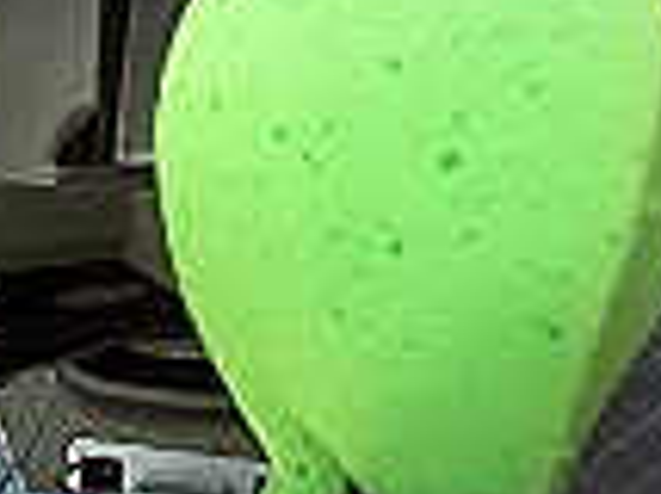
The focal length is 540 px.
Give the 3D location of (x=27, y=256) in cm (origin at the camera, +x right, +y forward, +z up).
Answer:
(-11.2, 19.5, -0.3)

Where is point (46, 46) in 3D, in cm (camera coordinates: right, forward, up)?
(-24.8, 46.5, 17.6)

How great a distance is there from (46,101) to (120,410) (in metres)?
0.273

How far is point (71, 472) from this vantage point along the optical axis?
0.440m

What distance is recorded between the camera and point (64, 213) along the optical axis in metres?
0.212

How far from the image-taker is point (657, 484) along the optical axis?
0.643 metres

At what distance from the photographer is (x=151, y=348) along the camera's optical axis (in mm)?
453

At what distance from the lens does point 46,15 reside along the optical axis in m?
0.466

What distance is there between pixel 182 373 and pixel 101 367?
0.067 metres

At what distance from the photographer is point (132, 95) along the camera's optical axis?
477 millimetres

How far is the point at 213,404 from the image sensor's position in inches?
15.38

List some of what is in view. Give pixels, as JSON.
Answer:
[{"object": "sponge", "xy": [429, 243]}]

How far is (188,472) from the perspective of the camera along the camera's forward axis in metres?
0.418
